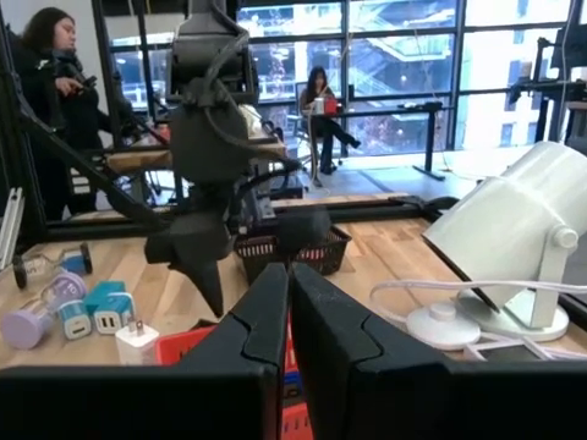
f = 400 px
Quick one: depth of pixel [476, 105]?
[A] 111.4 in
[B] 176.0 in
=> B
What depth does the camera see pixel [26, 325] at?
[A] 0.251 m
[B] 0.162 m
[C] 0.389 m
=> C
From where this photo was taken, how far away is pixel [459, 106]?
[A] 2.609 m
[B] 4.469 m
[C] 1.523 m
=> B
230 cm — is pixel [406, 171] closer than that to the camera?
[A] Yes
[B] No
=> B
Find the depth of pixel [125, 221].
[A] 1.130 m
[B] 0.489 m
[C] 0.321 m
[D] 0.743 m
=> D
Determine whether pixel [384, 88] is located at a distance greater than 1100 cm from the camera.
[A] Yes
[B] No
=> B
